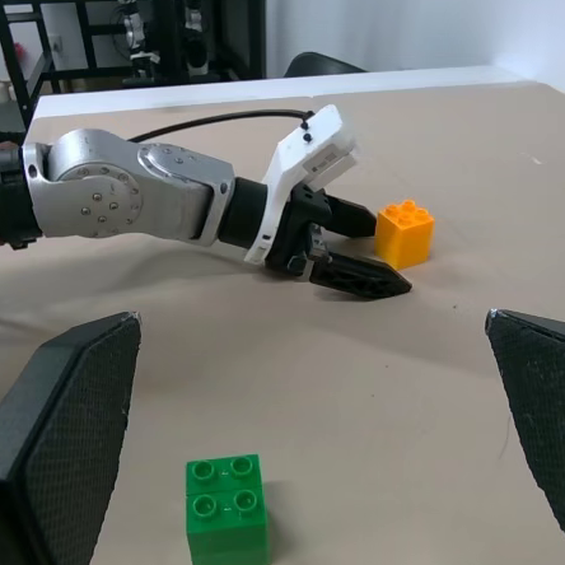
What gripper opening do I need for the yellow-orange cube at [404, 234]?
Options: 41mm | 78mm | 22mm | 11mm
41mm
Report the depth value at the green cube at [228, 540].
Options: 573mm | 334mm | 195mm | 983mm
195mm
